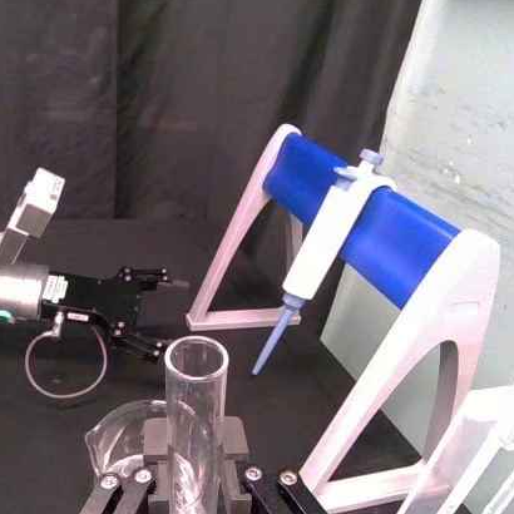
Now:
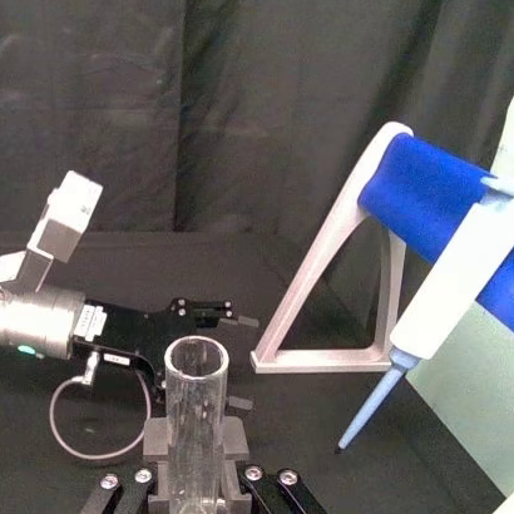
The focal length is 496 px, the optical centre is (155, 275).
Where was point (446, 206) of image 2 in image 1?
[320, 188]
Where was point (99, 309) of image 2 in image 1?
[61, 278]
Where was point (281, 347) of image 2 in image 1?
[210, 309]
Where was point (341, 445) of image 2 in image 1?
[254, 372]
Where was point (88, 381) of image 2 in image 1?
[56, 335]
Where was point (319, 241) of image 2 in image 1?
[234, 220]
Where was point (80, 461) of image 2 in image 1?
[53, 402]
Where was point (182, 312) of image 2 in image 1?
[128, 278]
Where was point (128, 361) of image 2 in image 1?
[87, 318]
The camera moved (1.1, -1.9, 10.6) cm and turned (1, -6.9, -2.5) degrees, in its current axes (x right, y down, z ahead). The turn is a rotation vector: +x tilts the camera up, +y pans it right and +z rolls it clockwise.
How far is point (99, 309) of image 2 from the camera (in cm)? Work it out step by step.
In image 1: (61, 278)
Lens distortion: small
With the camera's turn undone = (61, 278) rotated by (-1, 6.9, 2.5) degrees = (122, 284)
Parallax in y = 284 − 309 = -25 px
Pixels from centre = 284 − 275 = 9 px
Depth = (focal length × move down − pixels from centre × move ahead) / parallax = (496 × (-1.9) − 9 × 10.6) / (-25) = (-942.4 − 95.4) / (-25) = -1037.8 / (-25) = 41.5 cm
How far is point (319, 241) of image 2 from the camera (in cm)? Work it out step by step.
In image 1: (234, 220)
Lens distortion: small
With the camera's turn undone = (234, 220) rotated by (-1, 6.9, 2.5) degrees = (299, 232)
Parallax in x = 299 − 319 = -20 px
Pixels from centre = 299 − 155 = 144 px
Depth = (focal length × move right − pixels from centre × move ahead) / parallax = (496 × 1.1 − 144 × 10.6) / (-20) = (545.6 − 1526.4) / (-20) = -980.8 / (-20) = 49.0 cm
